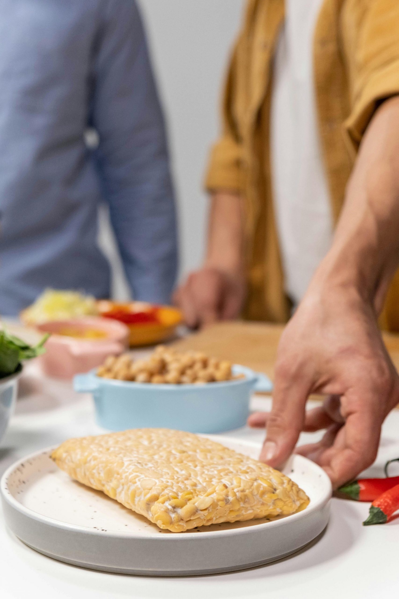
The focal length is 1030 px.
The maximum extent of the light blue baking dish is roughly 0.158 metres.
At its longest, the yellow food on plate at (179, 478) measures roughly 0.167 metres.
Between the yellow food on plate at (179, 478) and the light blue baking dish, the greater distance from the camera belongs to the light blue baking dish.
